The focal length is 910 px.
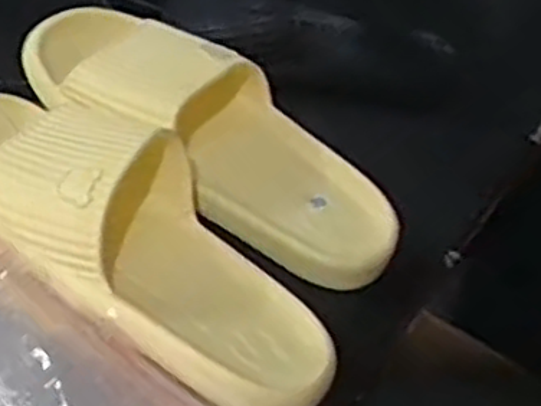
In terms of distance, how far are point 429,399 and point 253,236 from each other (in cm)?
50.0

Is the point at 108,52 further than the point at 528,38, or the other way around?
the point at 528,38

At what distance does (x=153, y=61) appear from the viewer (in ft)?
1.840

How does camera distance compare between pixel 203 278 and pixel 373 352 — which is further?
pixel 373 352

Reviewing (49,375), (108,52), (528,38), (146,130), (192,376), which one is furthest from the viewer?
(528,38)

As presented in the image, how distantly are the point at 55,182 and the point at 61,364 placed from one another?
3.92 inches

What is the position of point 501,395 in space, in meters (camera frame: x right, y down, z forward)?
(0.257, 0.217, 1.065)

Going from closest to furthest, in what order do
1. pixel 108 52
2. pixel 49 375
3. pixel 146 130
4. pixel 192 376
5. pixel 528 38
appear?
pixel 49 375, pixel 192 376, pixel 146 130, pixel 108 52, pixel 528 38

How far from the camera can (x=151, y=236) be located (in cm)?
49.0

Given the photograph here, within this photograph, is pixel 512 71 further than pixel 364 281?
Yes

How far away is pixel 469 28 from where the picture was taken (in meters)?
1.169

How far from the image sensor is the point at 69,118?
0.538 meters

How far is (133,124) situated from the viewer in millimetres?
516

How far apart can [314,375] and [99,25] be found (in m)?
0.272

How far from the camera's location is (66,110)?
546mm

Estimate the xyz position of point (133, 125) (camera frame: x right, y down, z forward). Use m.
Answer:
(-0.078, -0.044, 0.514)

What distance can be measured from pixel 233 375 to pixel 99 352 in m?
0.073

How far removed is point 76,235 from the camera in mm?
453

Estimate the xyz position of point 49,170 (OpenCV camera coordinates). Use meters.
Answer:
(-0.114, -0.017, 0.465)

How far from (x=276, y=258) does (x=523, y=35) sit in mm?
694

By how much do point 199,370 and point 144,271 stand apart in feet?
0.197

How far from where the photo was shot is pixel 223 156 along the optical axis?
0.590 meters

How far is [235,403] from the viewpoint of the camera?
18.03 inches
